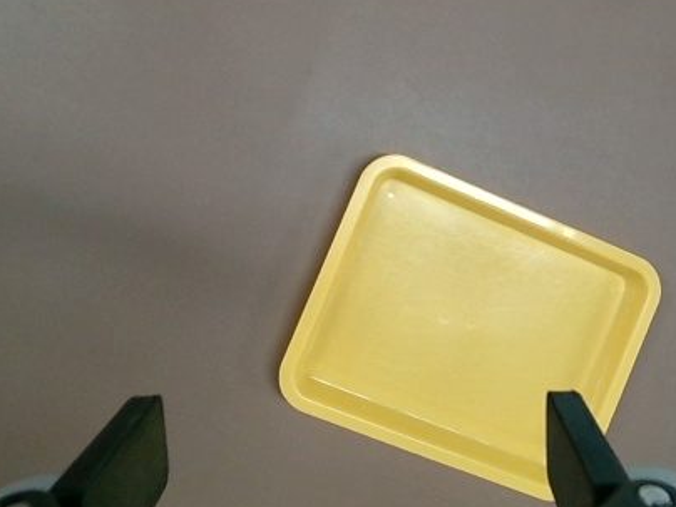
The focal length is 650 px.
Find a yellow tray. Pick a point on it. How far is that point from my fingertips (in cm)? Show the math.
Where the fingertips would meet: pixel (356, 404), depth ≈ 16.4 cm
Yellow tray: pixel (455, 307), depth ≈ 66.1 cm
Forward = object depth - fingertip depth = 66.1 - 16.4 = 49.7 cm
Right of the fingertips ≈ 6.9 cm
Down from the fingertips ≈ 8.2 cm
Distance = √(forward² + right² + down²) = √(49.7² + 6.9² + 8.2²) = 50.8 cm
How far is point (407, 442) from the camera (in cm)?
63.0
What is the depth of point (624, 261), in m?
0.664
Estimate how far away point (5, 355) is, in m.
0.604
